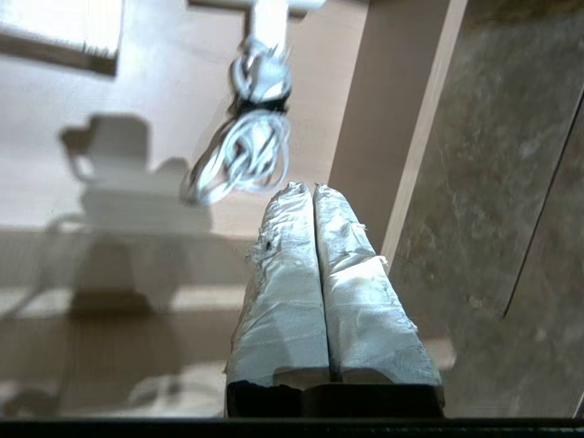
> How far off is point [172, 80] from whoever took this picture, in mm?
It's 353mm away.
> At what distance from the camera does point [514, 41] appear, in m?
Maybe 0.393m.
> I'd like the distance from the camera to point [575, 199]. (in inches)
Looks like 13.4in.
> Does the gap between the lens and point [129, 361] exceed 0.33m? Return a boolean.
False
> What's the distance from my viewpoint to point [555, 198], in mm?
That's 355mm.
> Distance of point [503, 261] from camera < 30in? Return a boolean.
True
